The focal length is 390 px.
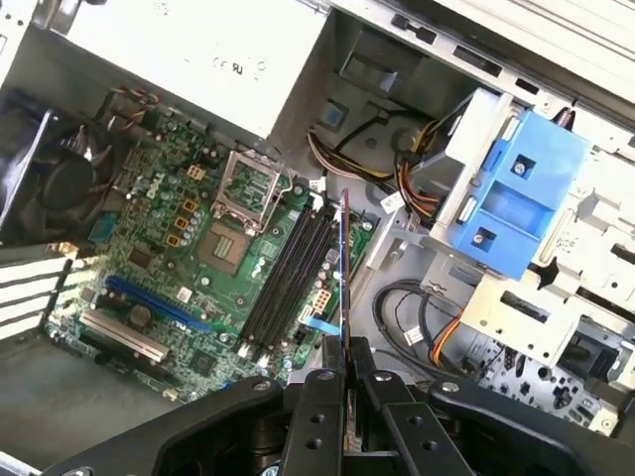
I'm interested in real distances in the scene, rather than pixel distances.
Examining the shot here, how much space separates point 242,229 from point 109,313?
0.154 meters

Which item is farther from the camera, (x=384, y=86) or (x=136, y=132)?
(x=136, y=132)

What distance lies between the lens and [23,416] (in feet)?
0.945

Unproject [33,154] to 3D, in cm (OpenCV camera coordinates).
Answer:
(-16.5, -5.1, 22.5)

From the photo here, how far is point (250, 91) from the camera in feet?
0.717

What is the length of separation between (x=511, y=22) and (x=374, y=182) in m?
0.180

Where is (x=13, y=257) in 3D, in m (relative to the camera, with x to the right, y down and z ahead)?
(-0.238, 0.011, 0.302)

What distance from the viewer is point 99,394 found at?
348 mm

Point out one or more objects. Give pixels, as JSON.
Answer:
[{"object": "ram", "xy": [344, 269]}]

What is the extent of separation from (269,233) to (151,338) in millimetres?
155

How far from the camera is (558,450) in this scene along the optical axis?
80 mm

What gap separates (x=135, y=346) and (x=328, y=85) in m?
0.295

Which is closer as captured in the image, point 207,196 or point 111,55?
point 111,55

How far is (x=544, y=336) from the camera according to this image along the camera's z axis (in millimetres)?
219

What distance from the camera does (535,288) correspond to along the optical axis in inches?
8.59

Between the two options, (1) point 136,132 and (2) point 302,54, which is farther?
(1) point 136,132

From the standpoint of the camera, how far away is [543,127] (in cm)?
20.3

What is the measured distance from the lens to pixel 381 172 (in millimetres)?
362
